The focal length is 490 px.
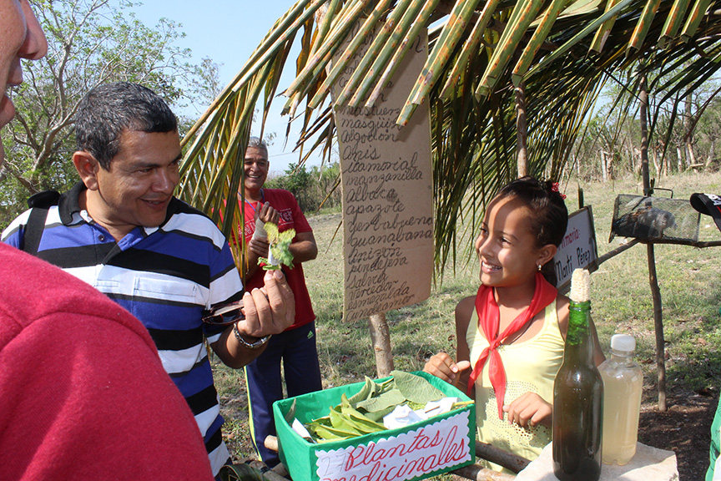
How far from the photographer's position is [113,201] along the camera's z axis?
137cm

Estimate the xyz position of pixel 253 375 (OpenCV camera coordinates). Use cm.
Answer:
(-60, 76, 276)

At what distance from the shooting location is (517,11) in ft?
3.03

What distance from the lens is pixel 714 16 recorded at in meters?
1.68

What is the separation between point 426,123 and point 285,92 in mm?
577

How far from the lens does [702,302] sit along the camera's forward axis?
16.1 feet

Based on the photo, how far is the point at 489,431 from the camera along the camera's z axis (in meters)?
1.54

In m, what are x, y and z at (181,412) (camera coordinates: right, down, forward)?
(-0.17, 0.16, 0.45)

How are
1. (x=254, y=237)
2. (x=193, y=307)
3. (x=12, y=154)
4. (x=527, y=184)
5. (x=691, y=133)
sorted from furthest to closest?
(x=12, y=154)
(x=691, y=133)
(x=254, y=237)
(x=527, y=184)
(x=193, y=307)

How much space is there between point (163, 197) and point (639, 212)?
247 centimetres

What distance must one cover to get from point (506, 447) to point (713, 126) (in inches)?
1118

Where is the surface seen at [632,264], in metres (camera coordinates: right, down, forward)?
(3.70, 0.32, 6.65)

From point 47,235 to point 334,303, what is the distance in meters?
5.00

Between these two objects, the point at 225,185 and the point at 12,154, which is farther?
the point at 12,154

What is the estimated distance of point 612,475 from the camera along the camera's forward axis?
1003 mm

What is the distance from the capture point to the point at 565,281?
1952 millimetres

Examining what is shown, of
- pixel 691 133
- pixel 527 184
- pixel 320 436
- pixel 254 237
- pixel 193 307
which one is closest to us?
pixel 320 436

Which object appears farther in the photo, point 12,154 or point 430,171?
point 12,154

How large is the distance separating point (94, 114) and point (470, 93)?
1253 mm

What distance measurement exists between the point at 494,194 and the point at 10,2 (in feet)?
7.43

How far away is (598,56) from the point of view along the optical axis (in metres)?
2.07

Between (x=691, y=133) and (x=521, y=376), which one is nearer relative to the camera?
(x=521, y=376)

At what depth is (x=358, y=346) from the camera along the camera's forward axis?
4.76 meters
